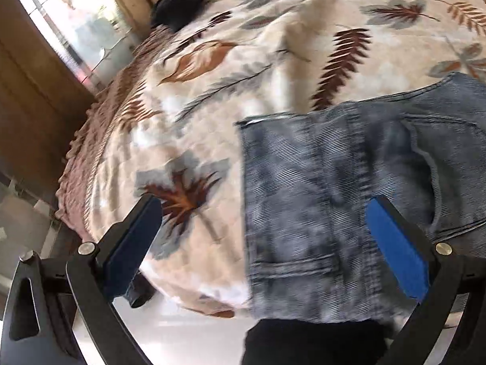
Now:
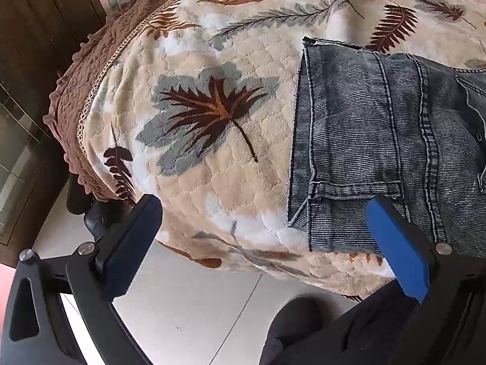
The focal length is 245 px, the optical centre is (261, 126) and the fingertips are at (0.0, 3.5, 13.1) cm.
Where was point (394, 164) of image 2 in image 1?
[327, 238]
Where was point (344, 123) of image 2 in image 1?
[277, 205]
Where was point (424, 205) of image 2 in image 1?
[362, 271]
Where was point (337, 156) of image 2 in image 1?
[274, 237]
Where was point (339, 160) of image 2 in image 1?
[276, 241]
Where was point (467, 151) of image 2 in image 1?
[412, 206]
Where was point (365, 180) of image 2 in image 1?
[300, 257]
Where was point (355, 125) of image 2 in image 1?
[287, 206]
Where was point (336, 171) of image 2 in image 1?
[274, 251]
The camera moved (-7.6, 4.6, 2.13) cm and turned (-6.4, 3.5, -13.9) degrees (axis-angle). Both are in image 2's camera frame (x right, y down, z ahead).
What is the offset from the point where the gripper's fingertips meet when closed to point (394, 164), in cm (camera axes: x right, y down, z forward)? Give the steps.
Match in image 1: (327, 238)
Lens distortion: too large to triangulate
Depth ≈ 15.7 cm
Right of the camera ≈ 9.6 cm
Down from the camera ≈ 2.7 cm
From the fingertips = (right, down, depth) - fingertips = (9.6, 2.7, 15.7) - (0.0, 3.5, 13.1) = (9.6, -0.8, 2.6) cm
Between the fingers? no
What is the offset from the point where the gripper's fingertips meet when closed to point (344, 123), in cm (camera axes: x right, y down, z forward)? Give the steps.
Match in image 1: (277, 205)
Lens distortion: small
With the camera's turn undone = (277, 205) rotated by (6.4, -3.5, 13.9) degrees = (246, 176)
Shift in x = 246 - 344 = -98 px
Pixels from centre = 246 - 261 = -15 px
Depth = (focal length × move right - pixels from centre × move ahead) / shift = (245 × (-7.6) - (-15) × 2.13) / (-98) = (-1862 - (-31.95)) / (-98) = -1830.05 / (-98) = 18.7 cm
Right of the camera ≈ 6.6 cm
Down from the camera ≈ -0.3 cm
From the fingertips = (right, down, depth) - fingertips = (6.6, -0.3, 18.7) - (0.0, 3.5, 13.1) = (6.6, -3.8, 5.6) cm
Between the fingers? no
